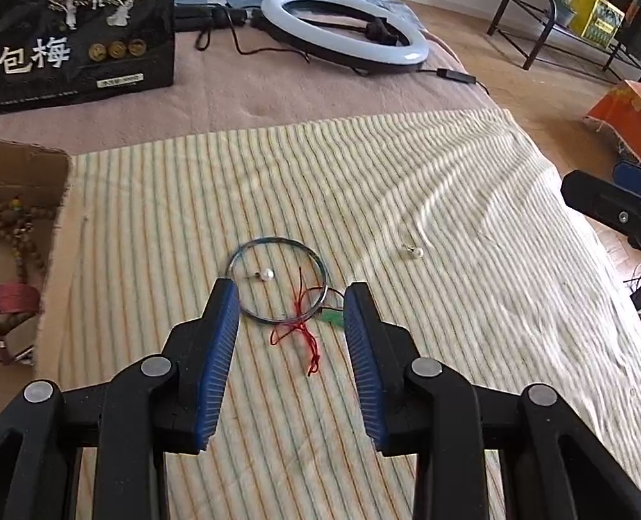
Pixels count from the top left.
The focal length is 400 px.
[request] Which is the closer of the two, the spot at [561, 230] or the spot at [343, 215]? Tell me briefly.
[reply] The nearer one is the spot at [343, 215].
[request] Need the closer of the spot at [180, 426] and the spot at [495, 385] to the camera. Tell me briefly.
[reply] The spot at [180, 426], by the look of it.
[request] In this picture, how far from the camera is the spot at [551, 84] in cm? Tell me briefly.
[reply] Roughly 152.9 cm from the viewpoint.
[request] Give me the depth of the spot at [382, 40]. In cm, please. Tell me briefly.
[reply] 50.1 cm from the camera.
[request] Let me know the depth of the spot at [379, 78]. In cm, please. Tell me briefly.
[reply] Approximately 45.9 cm.
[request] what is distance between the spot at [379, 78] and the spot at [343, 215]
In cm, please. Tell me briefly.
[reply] Estimated: 24.5 cm.
